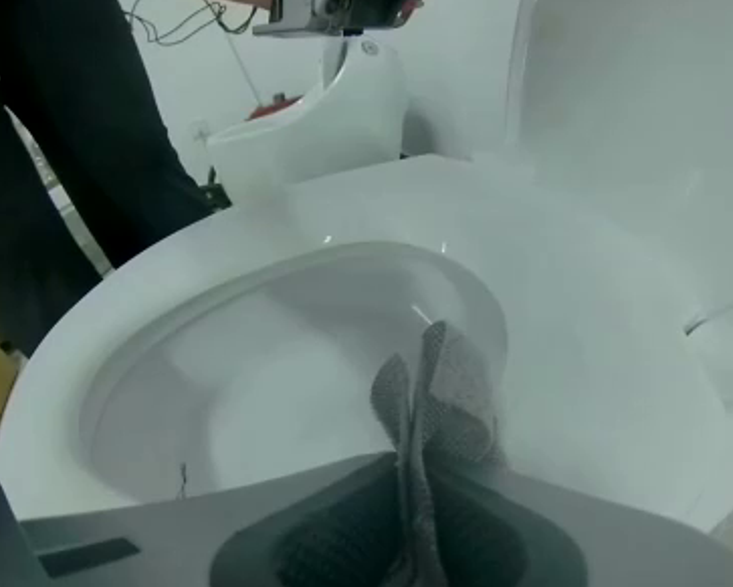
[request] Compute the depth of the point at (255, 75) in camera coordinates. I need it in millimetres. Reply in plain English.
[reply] The z-distance from the camera to the point at (255, 75) is 1322 mm.
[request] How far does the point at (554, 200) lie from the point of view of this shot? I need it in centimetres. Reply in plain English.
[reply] From where the picture was taken, the point at (554, 200) is about 21.2 cm away.
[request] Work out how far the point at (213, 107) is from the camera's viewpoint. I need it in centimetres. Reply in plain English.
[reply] From where the picture was taken, the point at (213, 107) is about 143.7 cm away.
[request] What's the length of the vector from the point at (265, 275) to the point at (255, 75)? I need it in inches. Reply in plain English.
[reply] The straight-line distance between the point at (265, 275) and the point at (255, 75) is 61.3 in.
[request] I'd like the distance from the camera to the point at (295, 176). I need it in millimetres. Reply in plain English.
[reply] From where the picture was taken, the point at (295, 176) is about 934 mm away.
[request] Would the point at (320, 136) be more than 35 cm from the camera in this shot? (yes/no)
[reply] Yes.
